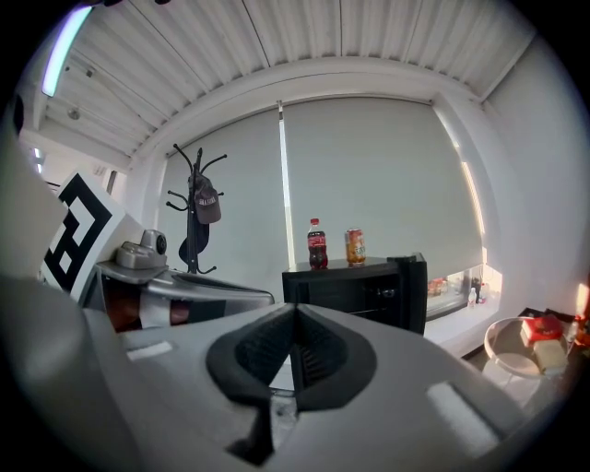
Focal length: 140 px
Operator: how far the spot at pixel (233, 197) from the spot at pixel (287, 144)
Options: 639 millimetres | 1357 millimetres
Robot: 639 millimetres
Operator: The spot at pixel (237, 206) — depth?
Options: 1078 millimetres | 2351 millimetres
Robot: 1078 millimetres
Operator: Depth reading at the spot at pixel (233, 197)?
Options: 1093 millimetres | 2224 millimetres | 4526 millimetres | 537 millimetres
Robot: 1093 millimetres
Operator: I'd like the distance from the camera to the spot at pixel (253, 193).
Options: 3410 millimetres | 6114 millimetres | 1061 millimetres | 1902 millimetres
Robot: 1061 millimetres
